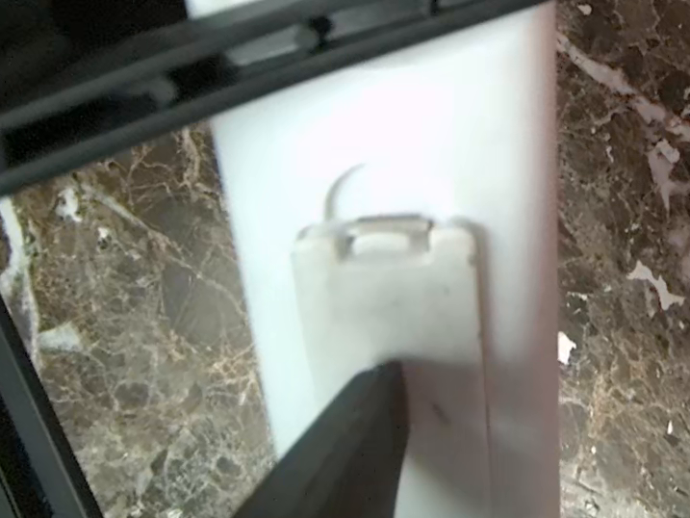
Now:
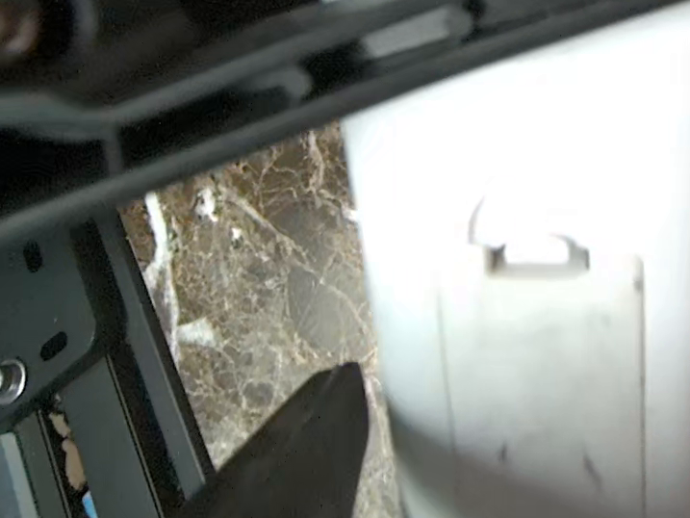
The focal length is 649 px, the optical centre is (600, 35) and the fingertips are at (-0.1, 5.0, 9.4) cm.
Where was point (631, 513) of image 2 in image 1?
[481, 464]
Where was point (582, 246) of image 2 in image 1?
[424, 228]
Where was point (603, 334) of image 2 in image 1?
[444, 302]
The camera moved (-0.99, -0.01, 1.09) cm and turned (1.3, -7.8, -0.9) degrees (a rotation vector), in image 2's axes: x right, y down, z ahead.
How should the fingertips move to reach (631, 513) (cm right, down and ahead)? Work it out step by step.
In image 1: (481, 464)
Lens distortion: small
Corrected for the turn = (481, 464) rotated by (-1.3, 7.8, 0.9) degrees = (563, 477)
Disparity in x = 563 - 631 = -68 px
Pixels from centre = 563 - 600 = -37 px
Depth = (focal length * move right - pixels from centre * move ahead) / disparity = (649 * (-0.99) - (-37) * 1.09) / (-68) = (-642.51 - (-40.33)) / (-68) = -602.18 / (-68) = 8.9 cm
Right of the camera ~ 0.4 cm
Down from the camera ~ 6.1 cm
Offset = (right, down, depth) - fingertips = (0.4, 6.1, 8.9) - (-0.1, 5.0, 9.4) = (0.5, 1.1, -0.5) cm
Between the fingers? yes
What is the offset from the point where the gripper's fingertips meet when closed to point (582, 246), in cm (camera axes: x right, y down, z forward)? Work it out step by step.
In image 1: (424, 228)
Lens distortion: small
Corrected for the turn = (424, 228) rotated by (-1.3, 7.8, 0.9) degrees = (512, 237)
Disparity in x = 512 - 582 = -70 px
Pixels from centre = 512 - 600 = -88 px
Depth = (focal length * move right - pixels from centre * move ahead) / disparity = (649 * (-0.99) - (-88) * 1.09) / (-70) = (-642.51 - (-95.92)) / (-70) = -546.59 / (-70) = 7.8 cm
Right of the camera = (x - centre x) * depth / focal length = (582 - 600) * 7.8 / 649 = -0.2 cm
Down from the camera = (y - centre y) * depth / focal length = (246 - 35) * 7.8 / 649 = 2.5 cm
Offset = (right, down, depth) - fingertips = (-0.2, 2.5, 7.8) - (-0.1, 5.0, 9.4) = (-0.1, -2.5, -1.6) cm
Between the fingers? no
